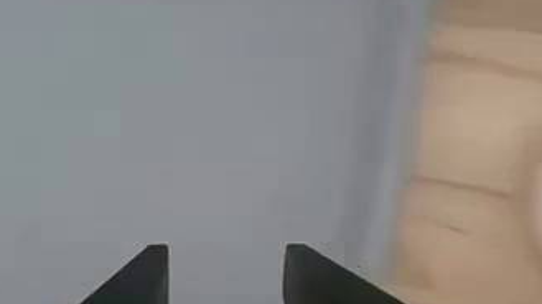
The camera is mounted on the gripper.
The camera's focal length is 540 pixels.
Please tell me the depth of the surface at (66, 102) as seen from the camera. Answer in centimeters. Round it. It's about 28 cm away.
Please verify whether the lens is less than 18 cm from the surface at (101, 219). No
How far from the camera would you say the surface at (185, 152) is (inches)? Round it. I'd estimate 11 in.
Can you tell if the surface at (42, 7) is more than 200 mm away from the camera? Yes
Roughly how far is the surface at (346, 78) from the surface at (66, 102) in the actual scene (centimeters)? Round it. Somewhere around 15 cm.
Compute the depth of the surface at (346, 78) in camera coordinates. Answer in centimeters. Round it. I'd say 28 cm.
